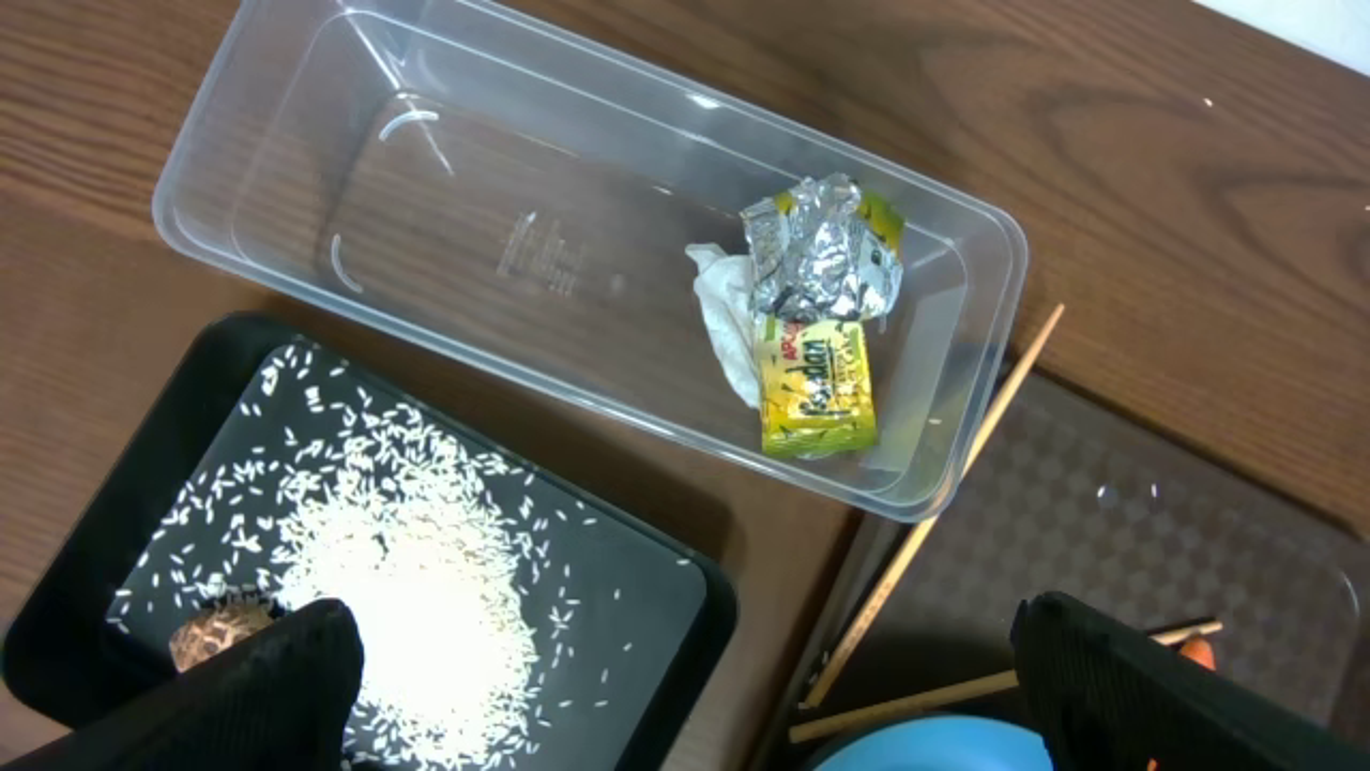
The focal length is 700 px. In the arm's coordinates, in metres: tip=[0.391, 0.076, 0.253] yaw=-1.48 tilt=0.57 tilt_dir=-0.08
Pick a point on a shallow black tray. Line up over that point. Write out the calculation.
Shallow black tray: at (78, 667)
Going straight down, the gripper lands at: (631, 510)
Error right in the image ≈ -0.249 m
Error up in the image ≈ -0.073 m
Image right, in the arm's axes = (cos(yaw), sin(yaw)) = (cos(-1.48), sin(-1.48)) = (0.091, -0.996)
Image up, in the arm's axes = (-sin(yaw), cos(yaw)) = (0.996, 0.091)
Move = error right · image right + error up · image up = -0.249 · (0.091, -0.996) + (-0.073) · (0.996, 0.091) = (-0.095, 0.241) m
Target = tip + move = (0.391, 0.076) + (-0.095, 0.241) = (0.296, 0.317) m
Distance to move = √((-0.095)² + 0.241²) = 0.259 m
Lined up before the move (within 0.02 m)? 0.259 ≥ 0.02, so no
